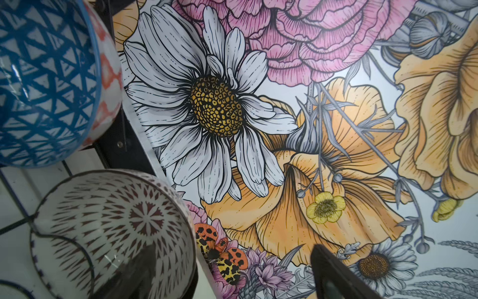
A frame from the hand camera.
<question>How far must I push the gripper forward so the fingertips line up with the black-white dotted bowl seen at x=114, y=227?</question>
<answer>about 5.3 cm</answer>
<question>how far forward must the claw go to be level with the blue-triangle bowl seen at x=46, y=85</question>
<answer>about 8.8 cm</answer>
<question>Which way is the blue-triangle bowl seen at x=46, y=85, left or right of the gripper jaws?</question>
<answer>left</answer>
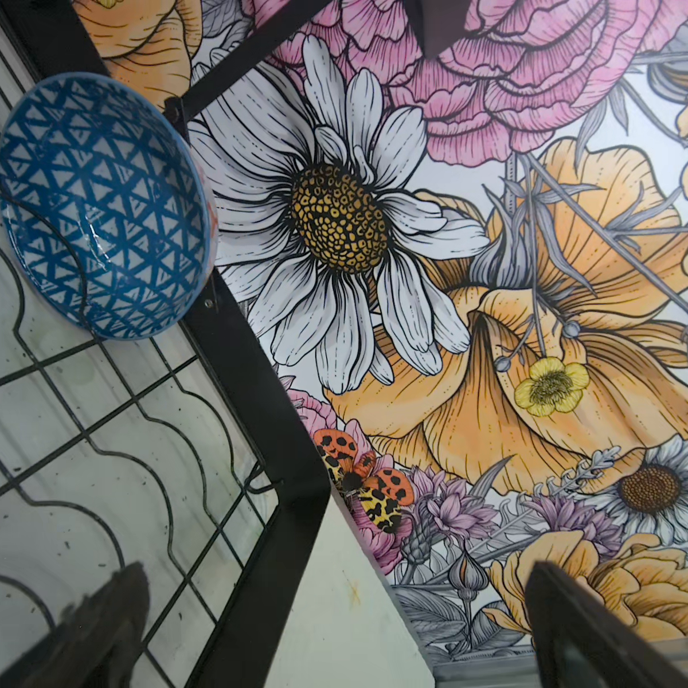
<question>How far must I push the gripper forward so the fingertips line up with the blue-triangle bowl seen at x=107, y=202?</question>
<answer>about 18.8 cm</answer>
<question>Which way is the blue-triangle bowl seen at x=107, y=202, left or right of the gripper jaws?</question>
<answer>left</answer>
